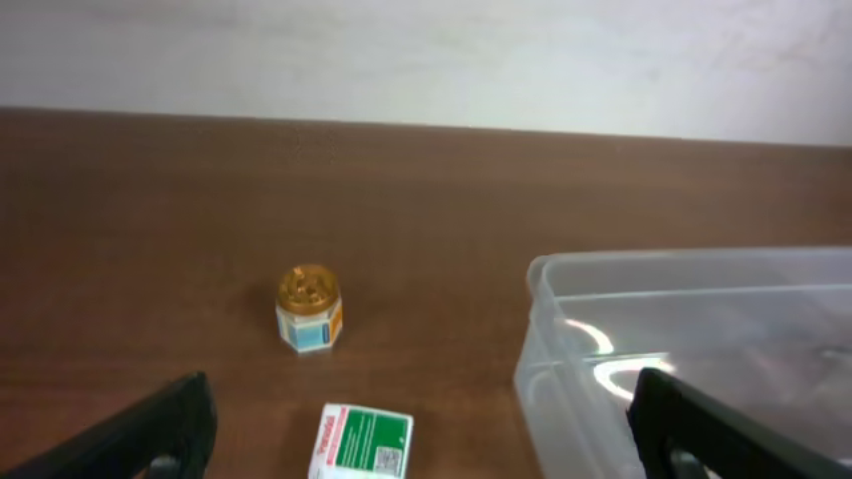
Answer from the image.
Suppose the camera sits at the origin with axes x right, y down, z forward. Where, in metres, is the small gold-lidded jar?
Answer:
(-0.075, 0.042, 0.272)
